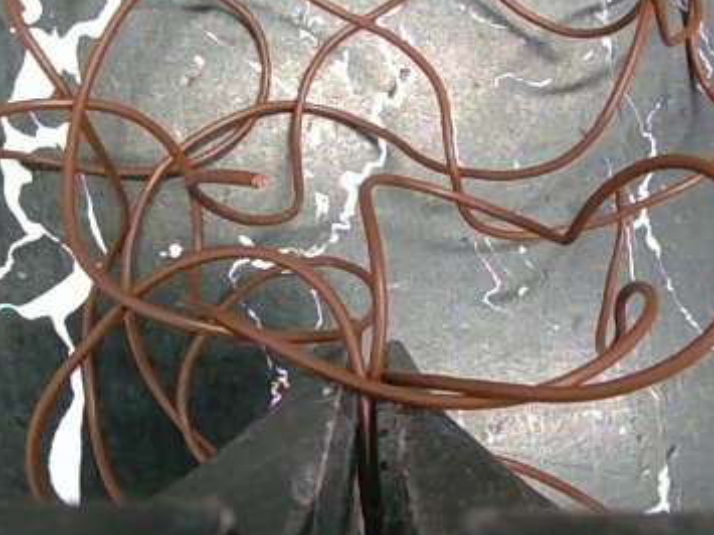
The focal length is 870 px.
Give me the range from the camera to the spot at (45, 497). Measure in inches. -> 7 in.
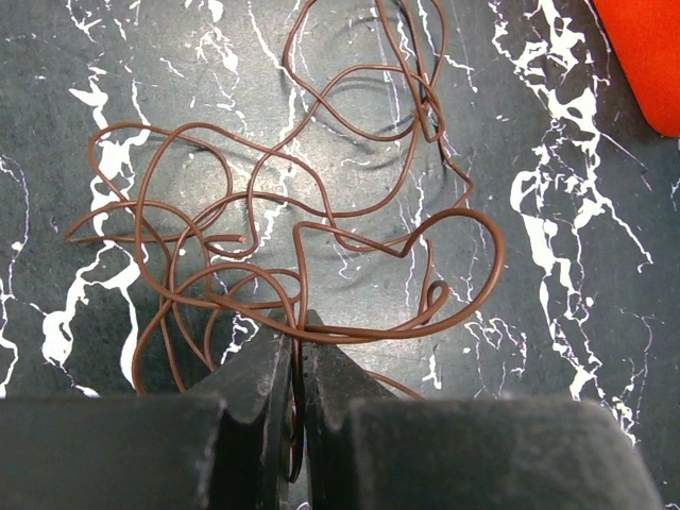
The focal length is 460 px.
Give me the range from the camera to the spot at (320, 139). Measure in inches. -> 8 in.
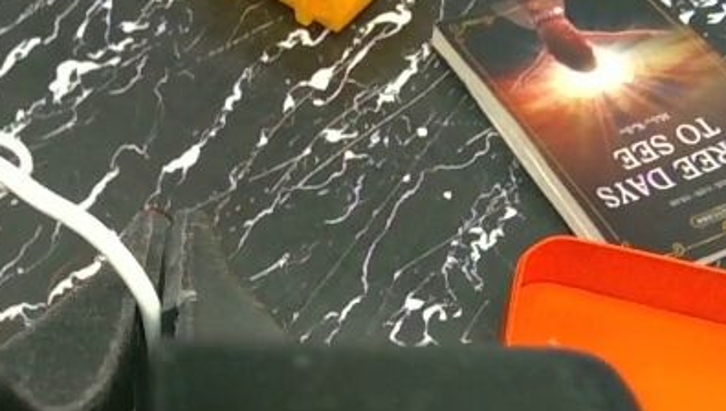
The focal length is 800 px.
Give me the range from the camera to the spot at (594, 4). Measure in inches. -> 22 in.
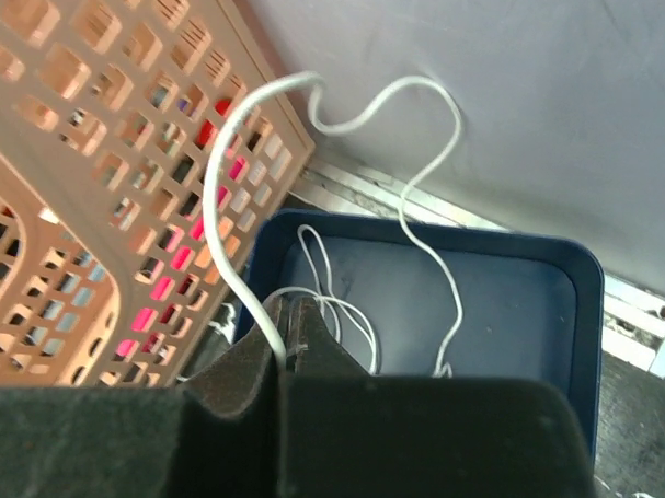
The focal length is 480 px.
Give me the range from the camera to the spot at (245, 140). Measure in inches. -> 11 in.
